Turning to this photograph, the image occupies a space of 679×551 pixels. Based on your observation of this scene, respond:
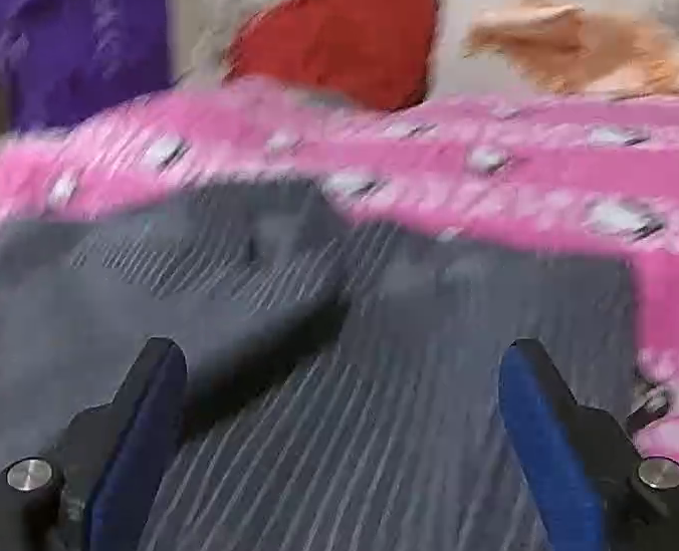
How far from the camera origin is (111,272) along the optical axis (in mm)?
381

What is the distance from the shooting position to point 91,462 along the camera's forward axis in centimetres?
8.0

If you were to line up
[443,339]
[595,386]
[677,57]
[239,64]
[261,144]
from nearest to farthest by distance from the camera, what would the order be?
[595,386], [443,339], [261,144], [677,57], [239,64]

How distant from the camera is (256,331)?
0.981 ft

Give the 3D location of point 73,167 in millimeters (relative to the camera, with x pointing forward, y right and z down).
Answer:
(558, -259, -100)

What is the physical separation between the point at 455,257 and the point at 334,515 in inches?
6.46

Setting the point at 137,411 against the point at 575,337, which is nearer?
the point at 137,411

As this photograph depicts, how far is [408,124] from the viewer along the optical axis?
56.8 centimetres

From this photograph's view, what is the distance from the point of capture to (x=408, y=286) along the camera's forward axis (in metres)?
0.338

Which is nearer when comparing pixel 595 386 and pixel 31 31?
pixel 595 386

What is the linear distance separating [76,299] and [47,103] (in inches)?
23.22

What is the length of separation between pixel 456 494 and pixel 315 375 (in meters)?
0.100

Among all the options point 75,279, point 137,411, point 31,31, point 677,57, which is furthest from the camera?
point 31,31

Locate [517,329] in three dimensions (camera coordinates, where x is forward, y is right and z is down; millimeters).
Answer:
(272, 80, 26)

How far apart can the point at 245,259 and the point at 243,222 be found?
37 mm

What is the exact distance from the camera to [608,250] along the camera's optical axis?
1.099 ft

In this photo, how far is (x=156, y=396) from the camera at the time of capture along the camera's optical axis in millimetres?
101

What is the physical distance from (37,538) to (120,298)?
30.3 cm

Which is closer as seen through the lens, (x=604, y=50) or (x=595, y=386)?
(x=595, y=386)

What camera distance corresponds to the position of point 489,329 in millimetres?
285

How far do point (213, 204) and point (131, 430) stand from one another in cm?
35.3

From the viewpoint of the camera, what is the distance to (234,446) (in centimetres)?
26.1

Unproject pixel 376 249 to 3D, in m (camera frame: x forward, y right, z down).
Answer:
(0.367, 0.022, -0.015)
